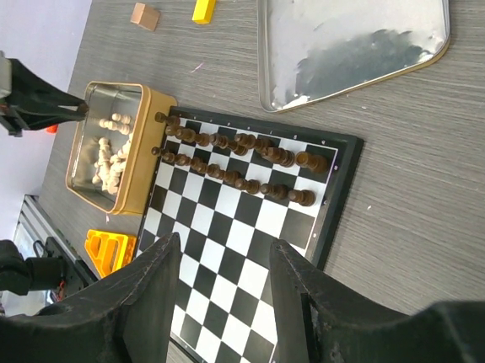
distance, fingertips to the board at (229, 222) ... 25.4 cm.
